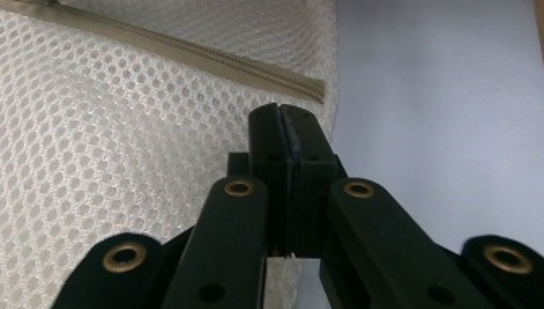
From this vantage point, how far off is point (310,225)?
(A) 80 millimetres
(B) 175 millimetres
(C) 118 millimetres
A
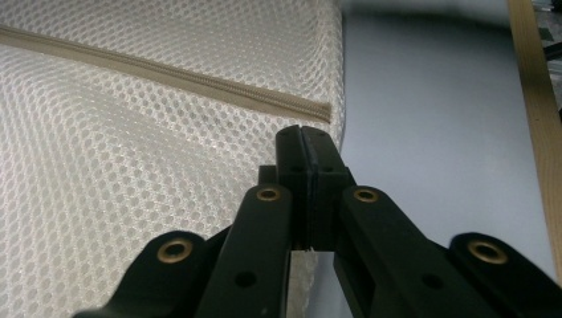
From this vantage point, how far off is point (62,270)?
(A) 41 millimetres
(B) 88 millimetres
B
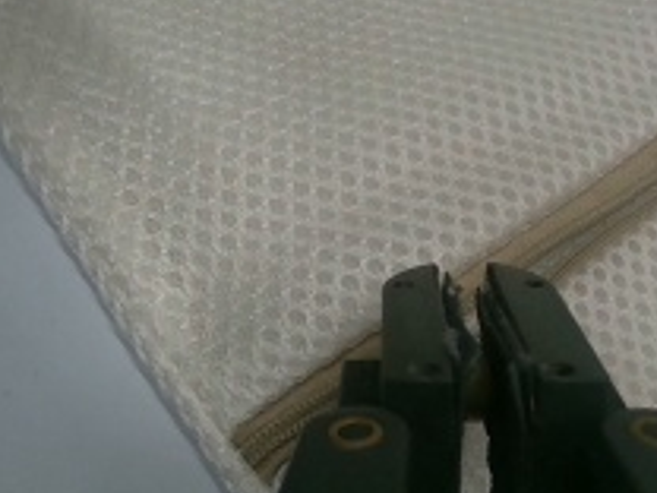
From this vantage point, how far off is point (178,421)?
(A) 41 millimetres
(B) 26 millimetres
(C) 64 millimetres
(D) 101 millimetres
D
